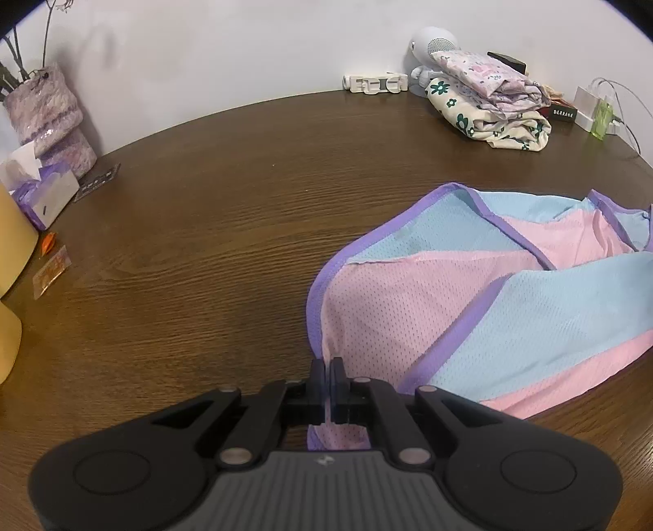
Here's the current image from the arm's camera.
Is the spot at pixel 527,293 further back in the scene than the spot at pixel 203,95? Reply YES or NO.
NO
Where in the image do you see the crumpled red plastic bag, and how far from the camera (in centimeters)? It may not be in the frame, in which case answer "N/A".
N/A
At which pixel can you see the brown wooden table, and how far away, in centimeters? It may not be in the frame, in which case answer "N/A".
204,245, 24 centimetres
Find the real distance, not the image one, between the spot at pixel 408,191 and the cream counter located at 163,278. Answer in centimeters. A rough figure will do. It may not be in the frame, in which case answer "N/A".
N/A
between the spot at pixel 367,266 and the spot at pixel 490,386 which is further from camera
the spot at pixel 367,266
